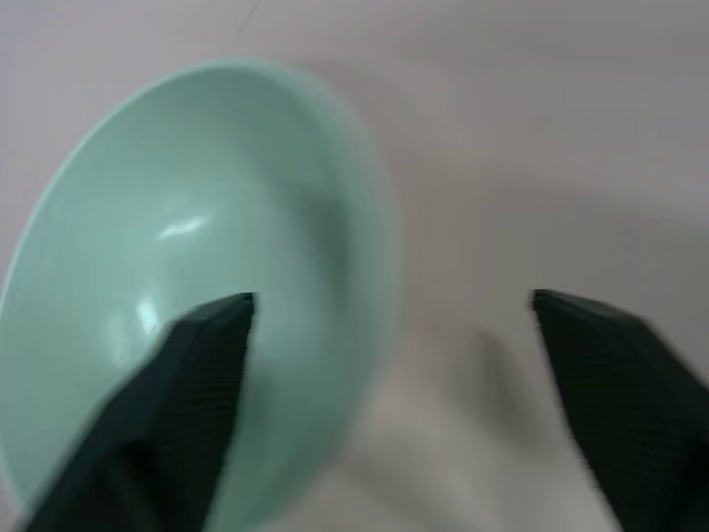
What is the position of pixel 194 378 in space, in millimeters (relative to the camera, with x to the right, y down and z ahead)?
(-25, 18, 69)

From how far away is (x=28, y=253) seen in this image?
0.576 feet

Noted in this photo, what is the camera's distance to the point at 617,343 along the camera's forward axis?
72 mm

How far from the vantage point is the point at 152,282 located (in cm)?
17.9

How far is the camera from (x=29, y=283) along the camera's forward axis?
0.17 meters

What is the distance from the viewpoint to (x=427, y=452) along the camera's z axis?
4.74 inches

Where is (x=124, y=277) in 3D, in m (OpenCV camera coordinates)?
(-0.095, 0.004, 0.180)

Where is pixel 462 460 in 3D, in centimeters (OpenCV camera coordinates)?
(2.9, 5.2, 11.8)

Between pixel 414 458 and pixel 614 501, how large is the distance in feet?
0.18

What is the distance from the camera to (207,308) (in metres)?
0.09

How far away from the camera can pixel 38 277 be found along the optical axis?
175 mm

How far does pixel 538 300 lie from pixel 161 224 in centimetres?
14.8

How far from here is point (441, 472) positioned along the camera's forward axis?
0.12 metres

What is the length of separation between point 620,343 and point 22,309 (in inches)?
8.00

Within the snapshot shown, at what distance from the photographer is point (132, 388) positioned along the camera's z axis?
0.211 ft
